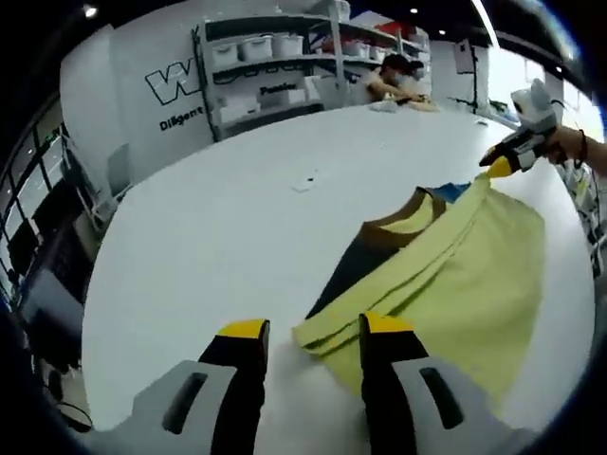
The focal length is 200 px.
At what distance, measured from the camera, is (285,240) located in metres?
0.233

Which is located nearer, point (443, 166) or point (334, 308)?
point (334, 308)

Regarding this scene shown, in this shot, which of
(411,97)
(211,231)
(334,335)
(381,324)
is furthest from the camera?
(411,97)

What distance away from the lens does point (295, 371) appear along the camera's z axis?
123mm

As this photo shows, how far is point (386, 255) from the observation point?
0.190 metres

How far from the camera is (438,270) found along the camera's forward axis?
0.522 ft

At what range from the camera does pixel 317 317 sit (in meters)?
0.143

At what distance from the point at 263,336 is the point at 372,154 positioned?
406mm

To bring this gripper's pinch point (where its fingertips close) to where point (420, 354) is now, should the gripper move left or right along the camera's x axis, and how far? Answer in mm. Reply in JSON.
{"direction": "right", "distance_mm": 49}

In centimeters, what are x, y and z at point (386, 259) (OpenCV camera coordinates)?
(7.7, 3.0, 18.7)

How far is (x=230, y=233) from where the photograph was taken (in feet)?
0.846

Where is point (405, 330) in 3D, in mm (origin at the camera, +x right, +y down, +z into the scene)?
(48, 50, 82)

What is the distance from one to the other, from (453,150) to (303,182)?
42.4 centimetres

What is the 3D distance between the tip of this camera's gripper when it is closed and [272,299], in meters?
0.062

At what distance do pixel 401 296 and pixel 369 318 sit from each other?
6.2cm

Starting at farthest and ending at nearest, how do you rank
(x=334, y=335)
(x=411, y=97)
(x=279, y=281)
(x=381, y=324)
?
(x=411, y=97)
(x=279, y=281)
(x=334, y=335)
(x=381, y=324)

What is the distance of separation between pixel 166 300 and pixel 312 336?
6.97 inches

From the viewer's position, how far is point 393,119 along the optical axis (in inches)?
26.98

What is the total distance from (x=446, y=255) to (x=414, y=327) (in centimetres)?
8.8

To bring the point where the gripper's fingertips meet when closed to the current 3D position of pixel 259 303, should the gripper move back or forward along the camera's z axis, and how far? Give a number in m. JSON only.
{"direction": "forward", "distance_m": 0.049}

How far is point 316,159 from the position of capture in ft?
1.337

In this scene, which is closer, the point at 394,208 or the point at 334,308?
the point at 334,308

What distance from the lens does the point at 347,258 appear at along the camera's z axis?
0.641ft

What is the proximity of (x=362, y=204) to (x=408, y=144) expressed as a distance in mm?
308

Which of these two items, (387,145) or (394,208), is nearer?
(394,208)

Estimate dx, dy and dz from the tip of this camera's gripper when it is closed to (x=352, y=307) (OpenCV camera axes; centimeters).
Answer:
(3.6, 1.0, 1.9)

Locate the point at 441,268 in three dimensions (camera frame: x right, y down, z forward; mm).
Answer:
(128, 38, 160)
